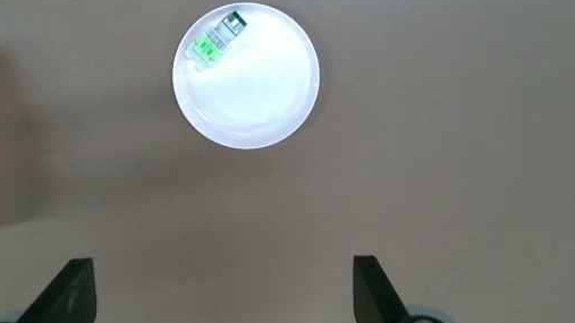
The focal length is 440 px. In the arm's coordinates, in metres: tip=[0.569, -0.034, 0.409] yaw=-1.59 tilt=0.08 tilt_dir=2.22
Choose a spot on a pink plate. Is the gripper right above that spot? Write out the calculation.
Pink plate: pixel (262, 98)
Where the gripper would land: (262, 99)
Gap right in the picture ≈ 0.001 m
Gap up in the picture ≈ 0.002 m
Picture right, in the arm's axes = (cos(yaw), sin(yaw)) = (cos(-1.59), sin(-1.59)) = (-0.019, -1.000)
Picture up, in the arm's axes = (-sin(yaw), cos(yaw)) = (1.000, -0.019)
Move = gap right · picture right + gap up · picture up = 0.001 · (-0.019, -1.000) + 0.002 · (1.000, -0.019) = (0.002, -0.001) m
Target = tip + move = (0.569, -0.034) + (0.002, -0.001) = (0.571, -0.035) m
Distance to move = √(0.002² + (-0.001)²) = 0.002 m
Lined up (within 0.02 m)? 0.002 < 0.02, so yes
